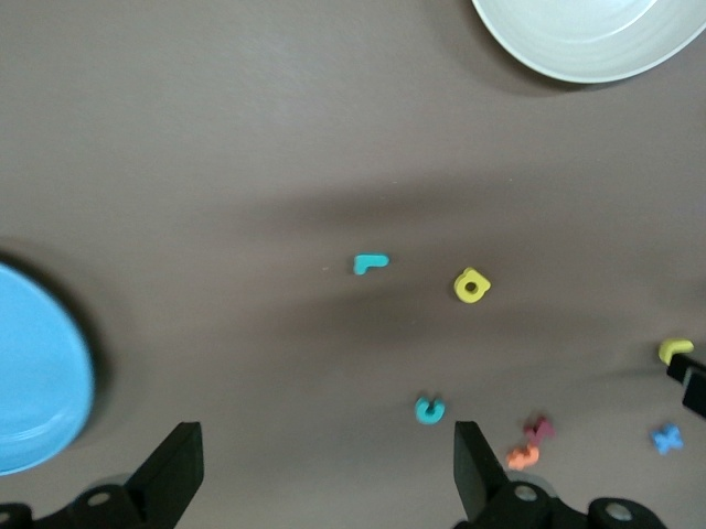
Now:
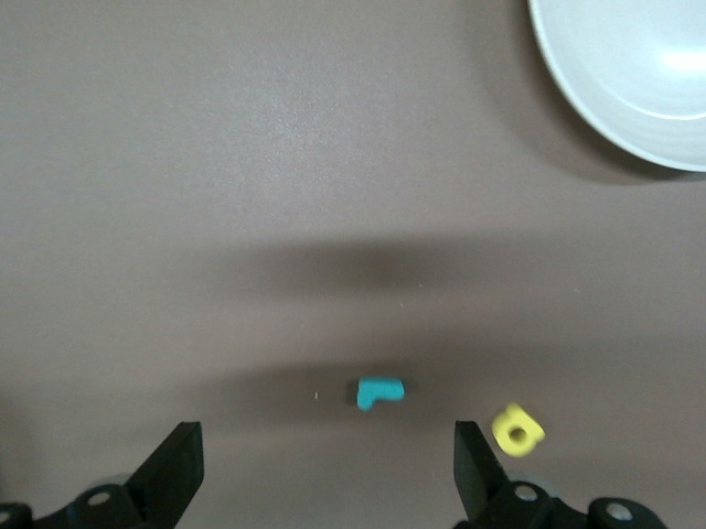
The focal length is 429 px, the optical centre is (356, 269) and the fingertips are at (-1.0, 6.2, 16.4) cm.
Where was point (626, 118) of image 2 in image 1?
[538, 44]
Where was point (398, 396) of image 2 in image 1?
[384, 264]
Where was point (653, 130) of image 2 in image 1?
[560, 52]
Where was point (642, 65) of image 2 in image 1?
[551, 2]
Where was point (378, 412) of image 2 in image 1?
[370, 275]
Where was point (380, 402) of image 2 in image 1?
[371, 268]
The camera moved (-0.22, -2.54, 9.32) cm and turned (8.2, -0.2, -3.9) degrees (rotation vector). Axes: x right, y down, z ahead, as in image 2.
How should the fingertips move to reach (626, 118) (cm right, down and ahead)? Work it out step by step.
In image 1: (538, 44)
Lens distortion: small
With the camera's turn undone = (538, 44) rotated by (-8.2, 0.2, 3.9) degrees = (541, 129)
Shift in x = 541 - 626 = -85 px
Pixels from centre = 541 - 356 = 185 px
Depth = (focal length * move right - pixels from centre * move ahead) / shift = (429 * (-0.22) - 185 * 9.32) / (-85) = (-94.38 - 1724.2) / (-85) = -1818.58 / (-85) = 21.4 cm
Right of the camera ~ 13.7 cm
Down from the camera ~ -7.6 cm
From the fingertips = (right, down, depth) - fingertips = (13.7, -7.6, 21.4) - (-1.0, 6.2, 16.4) = (14.7, -13.8, 5.0) cm
Between the fingers? no
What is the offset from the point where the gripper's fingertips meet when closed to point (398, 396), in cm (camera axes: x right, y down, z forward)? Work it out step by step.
In image 1: (384, 264)
Lens distortion: small
With the camera's turn undone = (384, 264) rotated by (-8.2, 0.2, 3.9) degrees = (384, 328)
Shift in y = 328 - 396 = -68 px
Pixels from centre = 328 - 269 = 59 px
Depth = (focal length * move down - pixels from centre * move ahead) / shift = (429 * (-2.54) - 59 * 9.32) / (-68) = (-1089.66 - 549.88) / (-68) = -1639.54 / (-68) = 24.1 cm
Right of the camera = (x - centre x) * depth / focal length = (398 - 356) * 24.1 / 429 = 2.4 cm
Down from the camera = (y - centre y) * depth / focal length = (396 - 269) * 24.1 / 429 = 7.1 cm
From the fingertips = (right, down, depth) - fingertips = (2.4, 7.1, 24.1) - (-1.0, 6.2, 16.4) = (3.4, 0.9, 7.7) cm
Between the fingers? no
